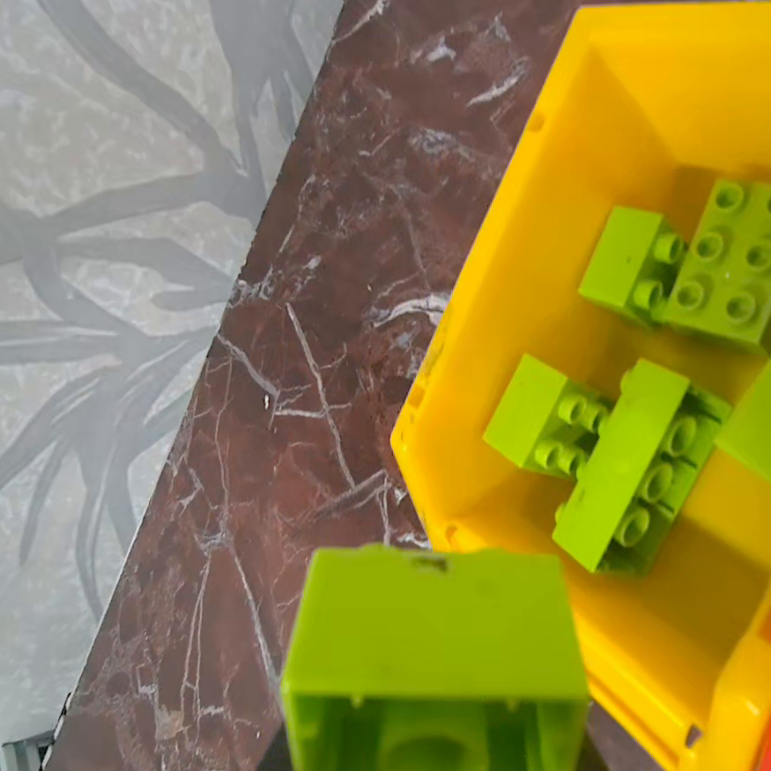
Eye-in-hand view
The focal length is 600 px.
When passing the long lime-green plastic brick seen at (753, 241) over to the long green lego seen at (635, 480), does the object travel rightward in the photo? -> No.
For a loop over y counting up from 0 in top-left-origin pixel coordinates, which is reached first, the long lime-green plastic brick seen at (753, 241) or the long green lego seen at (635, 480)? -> The long lime-green plastic brick.
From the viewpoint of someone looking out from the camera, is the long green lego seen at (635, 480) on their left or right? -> Right.
